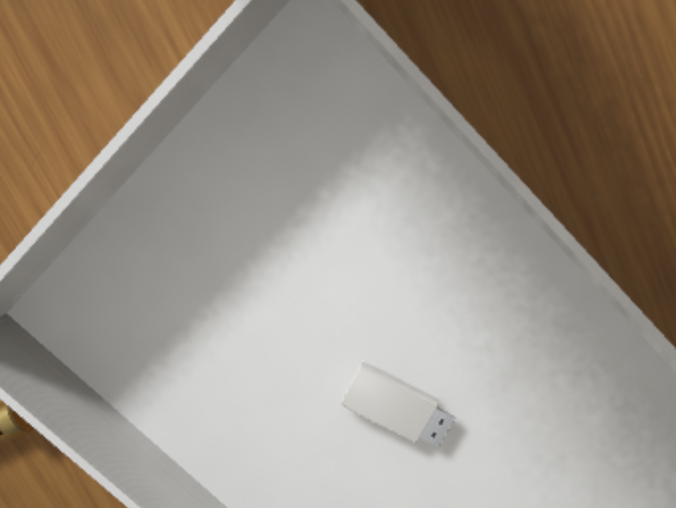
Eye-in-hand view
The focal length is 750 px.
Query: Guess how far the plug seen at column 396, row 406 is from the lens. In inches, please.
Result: Approximately 11.4 in.
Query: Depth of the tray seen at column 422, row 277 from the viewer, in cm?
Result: Depth: 28.9 cm.
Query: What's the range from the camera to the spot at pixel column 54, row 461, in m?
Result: Its depth is about 0.316 m.
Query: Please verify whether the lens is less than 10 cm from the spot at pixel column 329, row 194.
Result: No
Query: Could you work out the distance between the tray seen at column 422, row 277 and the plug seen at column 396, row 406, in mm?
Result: The distance is about 51 mm.
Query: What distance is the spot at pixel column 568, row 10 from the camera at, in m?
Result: 0.273 m.
